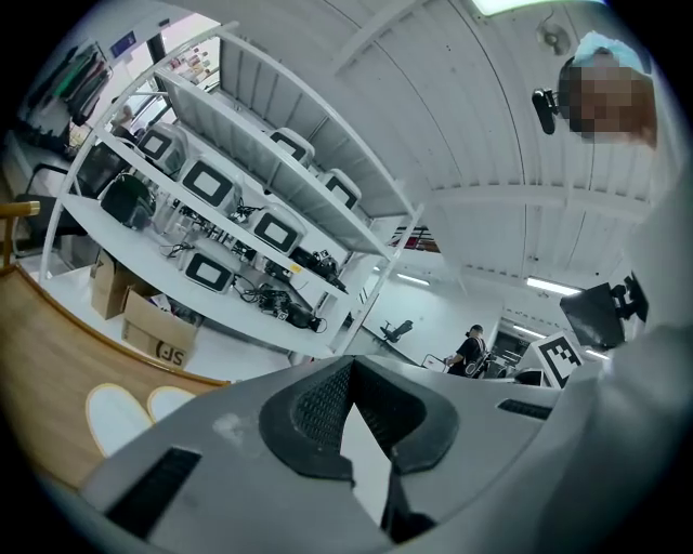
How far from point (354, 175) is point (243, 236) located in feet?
3.198

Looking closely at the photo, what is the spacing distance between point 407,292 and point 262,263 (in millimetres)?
4653

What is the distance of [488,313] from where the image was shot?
3.491 metres

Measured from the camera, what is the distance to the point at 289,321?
1188 mm

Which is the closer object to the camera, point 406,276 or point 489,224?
point 489,224

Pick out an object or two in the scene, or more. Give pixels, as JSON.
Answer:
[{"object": "slippers", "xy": [117, 417]}]

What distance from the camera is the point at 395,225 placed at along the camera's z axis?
172.3 centimetres

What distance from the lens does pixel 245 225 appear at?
0.831 meters

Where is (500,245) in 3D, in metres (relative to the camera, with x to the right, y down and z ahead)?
(2.440, -0.532, 2.098)

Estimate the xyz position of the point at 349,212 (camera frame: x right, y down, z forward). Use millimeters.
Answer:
(-8, -377, 912)

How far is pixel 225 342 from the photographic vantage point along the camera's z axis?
105.0cm

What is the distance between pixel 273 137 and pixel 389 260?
109.5 cm

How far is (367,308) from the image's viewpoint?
113.9cm

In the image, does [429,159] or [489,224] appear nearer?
[429,159]

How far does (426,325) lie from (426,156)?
4.173 meters

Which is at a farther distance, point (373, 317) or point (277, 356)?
point (373, 317)

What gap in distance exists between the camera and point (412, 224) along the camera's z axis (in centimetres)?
124.7

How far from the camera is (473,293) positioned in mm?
3939
